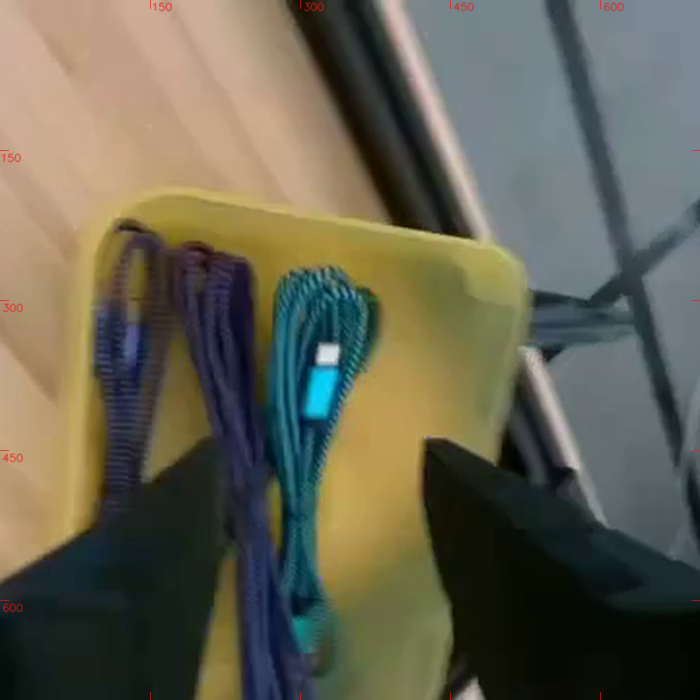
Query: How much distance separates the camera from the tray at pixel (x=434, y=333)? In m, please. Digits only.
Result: 0.214
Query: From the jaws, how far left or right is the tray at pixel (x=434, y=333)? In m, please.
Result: right: 0.045
